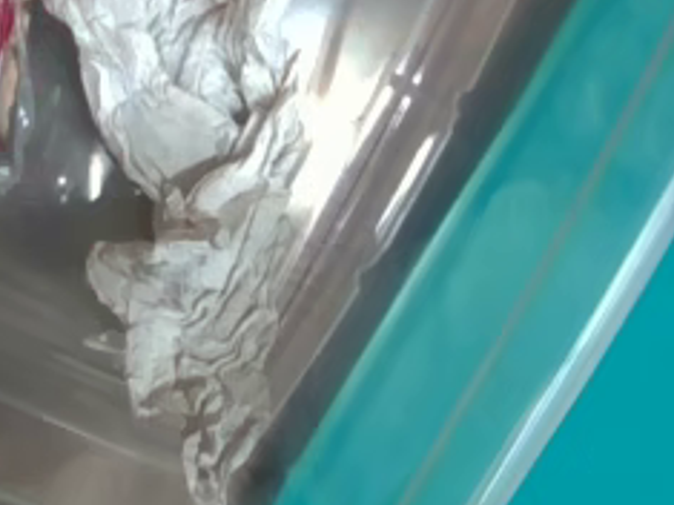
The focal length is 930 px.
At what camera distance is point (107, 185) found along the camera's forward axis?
0.22m

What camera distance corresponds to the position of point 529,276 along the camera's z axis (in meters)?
0.17

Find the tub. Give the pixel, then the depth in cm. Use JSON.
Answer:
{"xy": [477, 403], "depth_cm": 16.9}

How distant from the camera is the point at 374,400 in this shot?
0.25 metres

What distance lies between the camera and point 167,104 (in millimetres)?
209

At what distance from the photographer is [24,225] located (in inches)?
8.69

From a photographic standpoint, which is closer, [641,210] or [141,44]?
[641,210]

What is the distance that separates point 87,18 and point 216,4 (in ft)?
0.10

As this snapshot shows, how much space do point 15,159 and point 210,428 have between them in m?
0.08

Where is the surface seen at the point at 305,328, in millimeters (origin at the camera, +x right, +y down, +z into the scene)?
(-9, 20, 251)

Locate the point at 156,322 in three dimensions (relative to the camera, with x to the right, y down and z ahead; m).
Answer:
(-0.039, 0.015, 0.200)

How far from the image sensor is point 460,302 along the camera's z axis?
0.827 feet

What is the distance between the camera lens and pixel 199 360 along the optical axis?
0.21 m

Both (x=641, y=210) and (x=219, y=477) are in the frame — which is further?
(x=219, y=477)

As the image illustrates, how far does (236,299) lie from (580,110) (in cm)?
10.2

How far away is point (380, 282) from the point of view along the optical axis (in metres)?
0.25

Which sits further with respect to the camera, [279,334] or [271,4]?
[279,334]

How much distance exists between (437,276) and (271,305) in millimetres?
51
